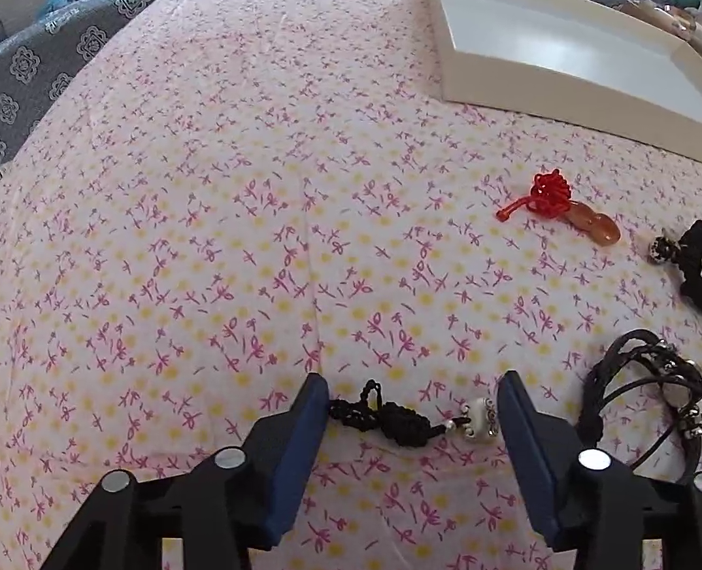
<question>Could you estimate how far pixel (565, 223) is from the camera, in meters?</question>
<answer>0.169</answer>
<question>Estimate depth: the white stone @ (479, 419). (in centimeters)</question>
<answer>12.2</answer>
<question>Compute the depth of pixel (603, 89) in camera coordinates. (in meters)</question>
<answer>0.182</answer>
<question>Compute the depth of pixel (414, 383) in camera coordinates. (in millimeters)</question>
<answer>131</answer>
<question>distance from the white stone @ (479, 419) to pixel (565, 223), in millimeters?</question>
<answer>105</answer>
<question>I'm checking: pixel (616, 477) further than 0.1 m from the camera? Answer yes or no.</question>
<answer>No.</answer>
